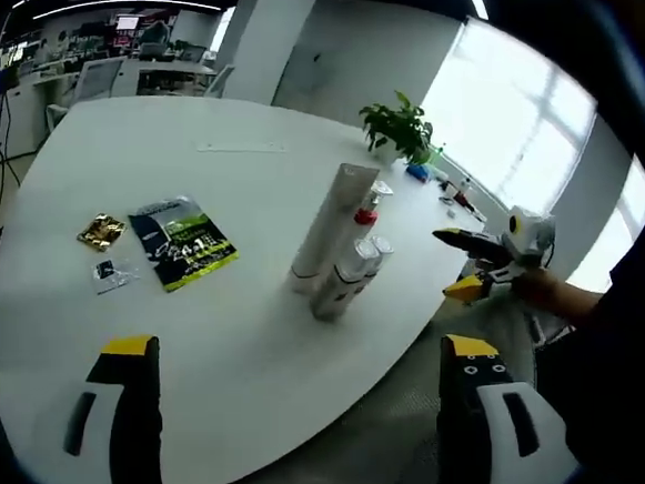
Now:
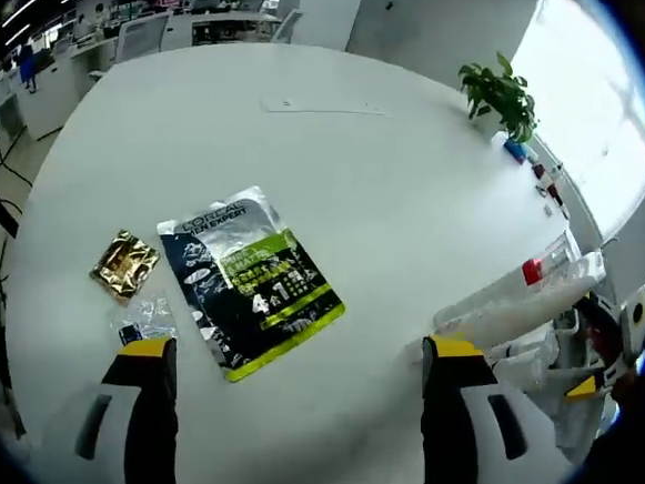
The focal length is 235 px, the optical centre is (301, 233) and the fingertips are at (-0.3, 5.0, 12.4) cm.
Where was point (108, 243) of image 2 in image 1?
[91, 220]
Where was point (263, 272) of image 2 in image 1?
[189, 234]
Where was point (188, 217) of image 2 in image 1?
[145, 206]
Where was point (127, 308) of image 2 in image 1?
[104, 254]
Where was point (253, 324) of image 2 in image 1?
[183, 260]
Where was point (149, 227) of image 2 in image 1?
[120, 211]
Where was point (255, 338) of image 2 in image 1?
[184, 267]
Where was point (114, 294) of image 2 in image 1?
[95, 247]
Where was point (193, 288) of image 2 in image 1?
[148, 241]
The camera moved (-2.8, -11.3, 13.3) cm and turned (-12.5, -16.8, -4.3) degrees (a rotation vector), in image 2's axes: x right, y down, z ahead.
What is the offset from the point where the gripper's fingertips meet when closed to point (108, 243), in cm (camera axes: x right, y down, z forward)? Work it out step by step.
Same point in image 1: (91, 220)
Lens distortion: too large to triangulate
Depth by eye ≈ 18.4 cm
Right of the camera ≈ -20.1 cm
Down from the camera ≈ 1.0 cm
From the fingertips = (right, down, depth) - fingertips = (-20.1, 1.0, 18.4) - (-0.3, 5.0, 12.4) = (-19.8, -4.0, 6.0) cm
Would closing now pinch that exact spot? no
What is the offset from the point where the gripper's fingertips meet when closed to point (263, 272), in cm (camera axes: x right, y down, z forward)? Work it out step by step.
Same point in image 1: (189, 234)
Lens distortion: small
Corrected for the turn = (189, 234) rotated by (12.5, 16.8, 4.3) degrees = (266, 178)
Shift in y = 178 - 272 = -94 px
Pixels from centre = 178 - 233 = -55 px
Depth = (focal length * move down - pixels from centre * move ahead) / shift = (235 * (-11.3) - (-55) * 13.3) / (-94) = (-2655.5 - (-731.5)) / (-94) = -1924 / (-94) = 20.5 cm
Right of the camera = (x - centre x) * depth / focal length = (263 - 301) * 20.5 / 235 = -3.3 cm
Down from the camera = (y - centre y) * depth / focal length = (272 - 233) * 20.5 / 235 = 3.4 cm
From the fingertips = (right, down, depth) - fingertips = (-3.3, 3.4, 20.5) - (-0.3, 5.0, 12.4) = (-3.0, -1.6, 8.1) cm
Would closing now pinch that exact spot? no
